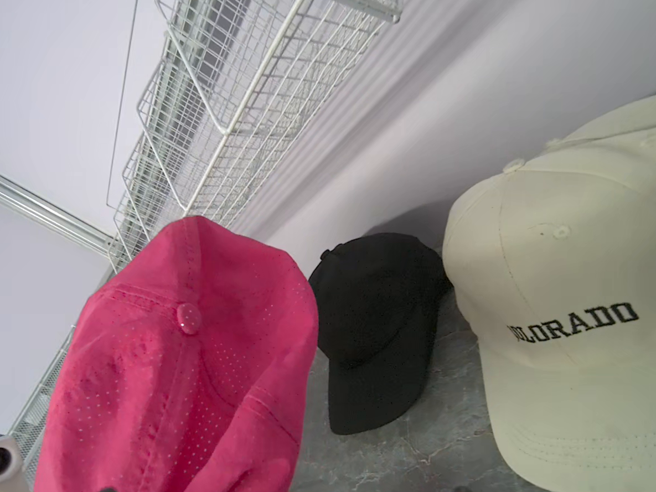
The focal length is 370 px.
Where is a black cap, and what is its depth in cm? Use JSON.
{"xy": [378, 280], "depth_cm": 41.6}
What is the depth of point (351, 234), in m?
0.560
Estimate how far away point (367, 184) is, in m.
0.478
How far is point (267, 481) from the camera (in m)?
0.164
